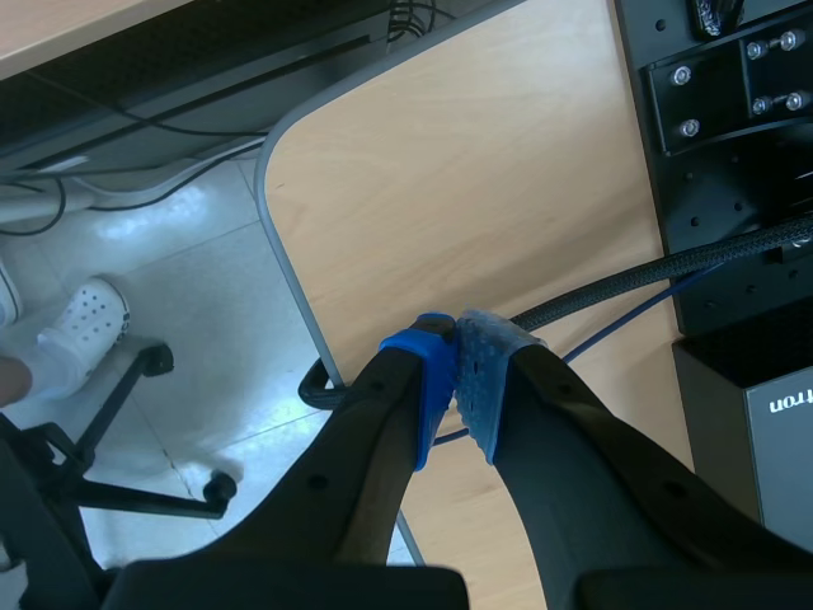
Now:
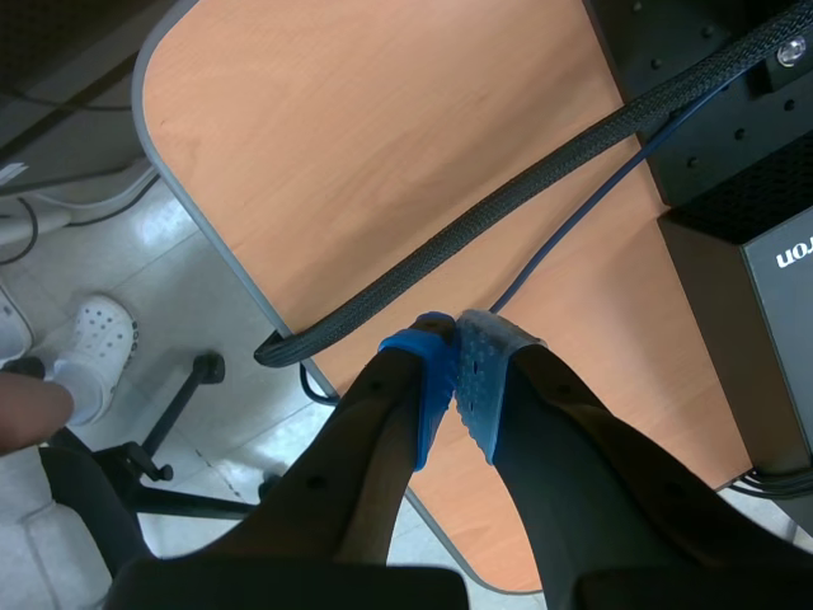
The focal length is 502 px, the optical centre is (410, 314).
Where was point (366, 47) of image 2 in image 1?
[466, 161]
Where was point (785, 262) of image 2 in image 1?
[776, 409]
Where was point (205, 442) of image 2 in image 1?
[174, 443]
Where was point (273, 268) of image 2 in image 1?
[341, 325]
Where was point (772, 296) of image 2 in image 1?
[761, 434]
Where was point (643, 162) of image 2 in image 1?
[670, 296]
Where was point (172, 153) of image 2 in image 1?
[279, 212]
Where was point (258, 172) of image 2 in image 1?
[349, 242]
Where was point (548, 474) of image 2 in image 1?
on the gripper
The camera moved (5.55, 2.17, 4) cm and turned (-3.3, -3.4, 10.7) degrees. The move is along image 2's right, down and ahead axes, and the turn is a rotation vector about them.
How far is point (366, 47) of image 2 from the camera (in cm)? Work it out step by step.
In image 1: (466, 161)
Lens distortion: small
With the camera's turn undone = (466, 161) rotated by (3.3, 3.4, -10.7) degrees = (465, 117)
Parallax in x = 465 - 366 = 99 px
Pixels from centre = 465 - 410 = 55 px
Depth = (focal length * move right - pixels from centre * move ahead) / parallax = (502 * 5.55 - 55 * 4) / 99 = (2786.1 - 220) / 99 = 2566.1 / 99 = 25.9 cm
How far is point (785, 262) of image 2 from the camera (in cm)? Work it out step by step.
In image 1: (776, 409)
Lens distortion: small
With the camera's turn undone = (776, 409) rotated by (3.3, 3.4, -10.7) degrees = (831, 308)
Parallax in x = 831 - 785 = 46 px
Pixels from centre = 831 - 410 = 421 px
Depth = (focal length * move right - pixels from centre * move ahead) / parallax = (502 * 5.55 - 421 * 4) / 46 = (2786.1 - 1684) / 46 = 1102.1 / 46 = 24.0 cm
